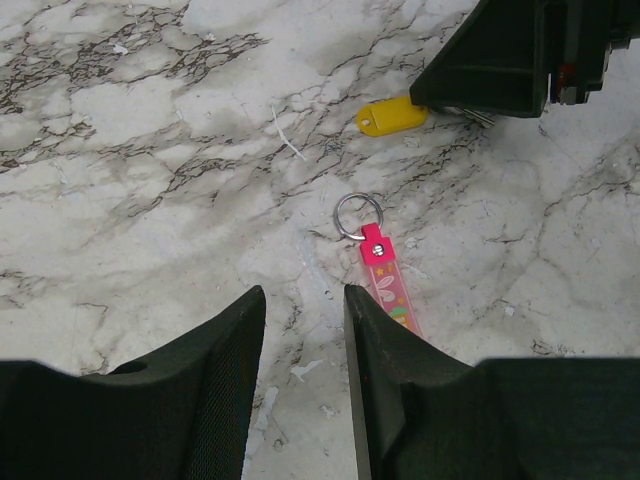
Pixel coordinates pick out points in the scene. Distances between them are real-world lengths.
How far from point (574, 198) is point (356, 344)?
238 millimetres

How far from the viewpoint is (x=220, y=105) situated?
0.24 metres

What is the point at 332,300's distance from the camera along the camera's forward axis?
0.737 feet

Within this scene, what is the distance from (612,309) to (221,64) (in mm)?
297

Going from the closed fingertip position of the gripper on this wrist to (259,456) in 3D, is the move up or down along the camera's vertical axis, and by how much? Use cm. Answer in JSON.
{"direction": "down", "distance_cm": 9.0}

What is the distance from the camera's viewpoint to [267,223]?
0.23 meters

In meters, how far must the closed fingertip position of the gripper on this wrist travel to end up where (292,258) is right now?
0.08

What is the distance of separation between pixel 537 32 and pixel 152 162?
208 millimetres

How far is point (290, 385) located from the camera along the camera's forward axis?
0.692 feet

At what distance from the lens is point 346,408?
0.21 metres

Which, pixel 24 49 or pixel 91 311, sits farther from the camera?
pixel 24 49

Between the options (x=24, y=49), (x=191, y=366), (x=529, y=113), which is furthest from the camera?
(x=24, y=49)

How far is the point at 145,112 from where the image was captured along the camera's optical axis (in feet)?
0.77

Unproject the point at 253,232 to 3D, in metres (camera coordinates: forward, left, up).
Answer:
(0.227, 0.041, 0.007)

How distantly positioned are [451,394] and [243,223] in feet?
0.65

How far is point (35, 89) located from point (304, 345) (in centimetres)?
21.6

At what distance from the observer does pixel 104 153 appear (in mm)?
225

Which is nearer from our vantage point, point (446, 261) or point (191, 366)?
point (191, 366)

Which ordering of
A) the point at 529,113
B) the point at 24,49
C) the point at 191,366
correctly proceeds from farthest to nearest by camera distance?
1. the point at 24,49
2. the point at 529,113
3. the point at 191,366

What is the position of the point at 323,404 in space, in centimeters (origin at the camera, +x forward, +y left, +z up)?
(21.1, 0.0, -8.6)

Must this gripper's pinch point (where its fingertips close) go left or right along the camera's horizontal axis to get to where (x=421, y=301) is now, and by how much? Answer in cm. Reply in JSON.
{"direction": "right", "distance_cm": 6.5}

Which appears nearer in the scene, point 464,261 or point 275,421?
point 275,421

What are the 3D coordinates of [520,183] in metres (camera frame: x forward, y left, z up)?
(0.262, -0.132, 0.042)

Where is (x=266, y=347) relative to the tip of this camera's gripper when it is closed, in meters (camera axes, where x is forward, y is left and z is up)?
(0.064, 0.024, -0.037)

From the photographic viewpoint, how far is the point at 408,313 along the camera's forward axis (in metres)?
0.22

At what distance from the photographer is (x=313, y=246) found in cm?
23.0

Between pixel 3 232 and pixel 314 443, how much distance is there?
200 mm
